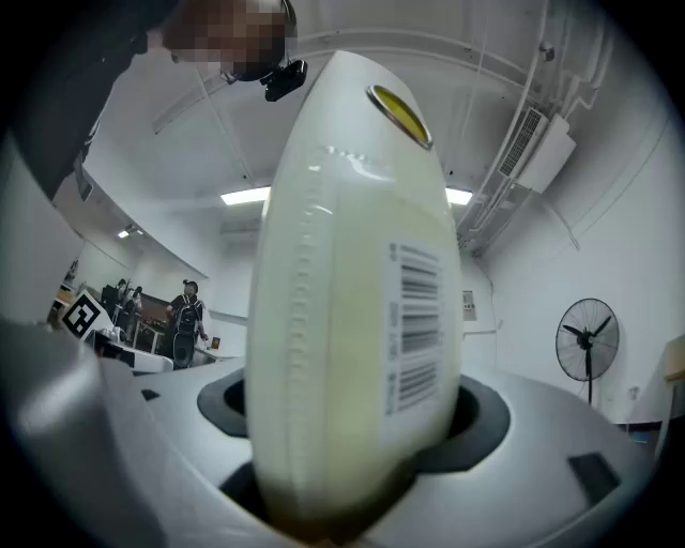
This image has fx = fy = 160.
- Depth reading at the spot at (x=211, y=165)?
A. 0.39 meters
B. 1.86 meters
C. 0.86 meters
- B
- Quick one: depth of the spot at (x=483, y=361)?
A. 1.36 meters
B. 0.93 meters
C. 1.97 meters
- C
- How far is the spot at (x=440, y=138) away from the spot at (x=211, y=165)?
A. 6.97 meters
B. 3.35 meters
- B
